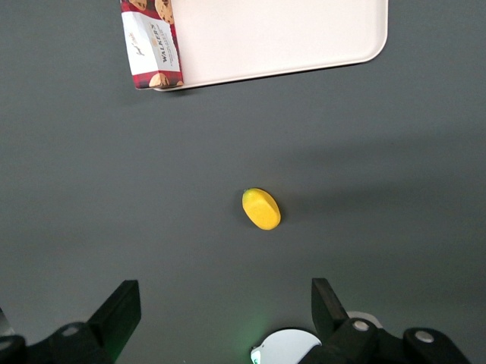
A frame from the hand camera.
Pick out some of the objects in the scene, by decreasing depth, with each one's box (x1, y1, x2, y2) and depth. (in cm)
1. white tray: [172, 0, 388, 88]; 43.6 cm
2. red cookie package: [120, 0, 184, 89]; 37.6 cm

